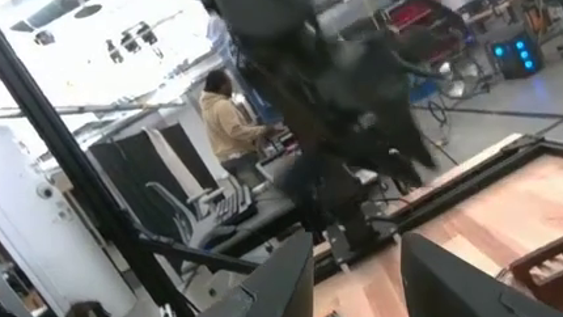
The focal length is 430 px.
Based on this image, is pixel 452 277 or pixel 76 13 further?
pixel 76 13

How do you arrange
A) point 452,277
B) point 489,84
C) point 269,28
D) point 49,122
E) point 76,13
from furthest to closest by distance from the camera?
point 489,84 > point 76,13 > point 49,122 > point 269,28 > point 452,277

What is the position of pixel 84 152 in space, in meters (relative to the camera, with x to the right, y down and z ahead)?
(-0.336, -0.009, 0.758)

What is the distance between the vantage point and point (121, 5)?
14.072 ft

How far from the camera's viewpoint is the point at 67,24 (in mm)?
4185

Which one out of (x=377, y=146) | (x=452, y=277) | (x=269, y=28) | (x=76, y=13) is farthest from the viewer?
(x=76, y=13)

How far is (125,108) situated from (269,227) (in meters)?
3.69

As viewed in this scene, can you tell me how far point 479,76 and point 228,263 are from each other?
4599mm

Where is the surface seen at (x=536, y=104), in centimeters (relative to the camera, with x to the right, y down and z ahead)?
(218.6, -46.8, 348.1)

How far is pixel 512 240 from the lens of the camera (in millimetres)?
552

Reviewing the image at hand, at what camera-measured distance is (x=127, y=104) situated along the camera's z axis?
174.85 inches

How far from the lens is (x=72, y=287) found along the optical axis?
4026 millimetres

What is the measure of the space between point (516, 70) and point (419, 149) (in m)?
4.72

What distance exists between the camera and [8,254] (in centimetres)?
386.8

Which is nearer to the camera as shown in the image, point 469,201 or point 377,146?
point 377,146

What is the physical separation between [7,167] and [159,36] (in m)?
1.84

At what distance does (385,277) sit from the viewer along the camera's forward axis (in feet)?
2.15

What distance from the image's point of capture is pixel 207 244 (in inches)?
45.58

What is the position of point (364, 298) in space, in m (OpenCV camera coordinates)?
(0.127, 0.213, 0.633)

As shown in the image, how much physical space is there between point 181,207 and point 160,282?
2.96m

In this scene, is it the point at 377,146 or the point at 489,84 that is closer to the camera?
the point at 377,146

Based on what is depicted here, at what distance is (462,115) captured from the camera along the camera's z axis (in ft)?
14.23

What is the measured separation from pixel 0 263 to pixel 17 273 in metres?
0.16
